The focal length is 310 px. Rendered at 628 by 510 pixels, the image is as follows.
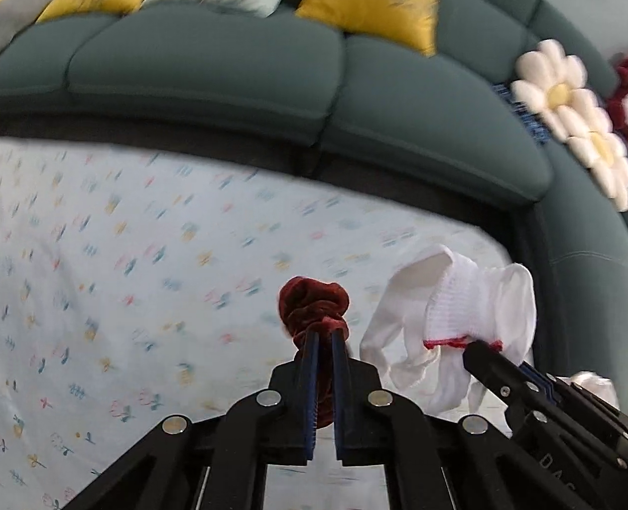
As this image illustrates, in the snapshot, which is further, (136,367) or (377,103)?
(377,103)

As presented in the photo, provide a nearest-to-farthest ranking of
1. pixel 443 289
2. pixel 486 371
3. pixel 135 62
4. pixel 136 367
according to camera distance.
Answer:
pixel 486 371
pixel 443 289
pixel 136 367
pixel 135 62

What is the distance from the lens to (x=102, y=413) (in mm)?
187

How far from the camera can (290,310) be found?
143 mm

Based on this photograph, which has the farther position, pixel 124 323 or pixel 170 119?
pixel 170 119

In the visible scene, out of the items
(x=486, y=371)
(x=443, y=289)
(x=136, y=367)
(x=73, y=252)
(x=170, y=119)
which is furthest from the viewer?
(x=170, y=119)

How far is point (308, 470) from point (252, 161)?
840 millimetres

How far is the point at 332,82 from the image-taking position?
0.61 m

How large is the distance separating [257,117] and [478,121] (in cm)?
56.7

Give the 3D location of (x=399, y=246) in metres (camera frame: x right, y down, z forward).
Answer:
(0.099, -0.010, 0.345)

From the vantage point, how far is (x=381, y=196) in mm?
977

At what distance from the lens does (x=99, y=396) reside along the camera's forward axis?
0.19 m

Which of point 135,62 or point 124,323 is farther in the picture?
point 135,62

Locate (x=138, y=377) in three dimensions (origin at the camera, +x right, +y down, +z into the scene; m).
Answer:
(-0.149, 0.102, 0.213)

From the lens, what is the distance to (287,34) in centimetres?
62.0

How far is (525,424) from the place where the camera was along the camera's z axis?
0.08 meters

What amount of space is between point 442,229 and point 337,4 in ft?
2.56

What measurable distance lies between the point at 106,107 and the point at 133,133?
140 mm

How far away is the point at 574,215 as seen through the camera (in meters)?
0.65

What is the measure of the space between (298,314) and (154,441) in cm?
8.9

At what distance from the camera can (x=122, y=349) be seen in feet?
0.72

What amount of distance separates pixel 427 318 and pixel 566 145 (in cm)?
126.1

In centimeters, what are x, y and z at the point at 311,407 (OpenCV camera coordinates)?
(-0.1, 4.4, 8.1)
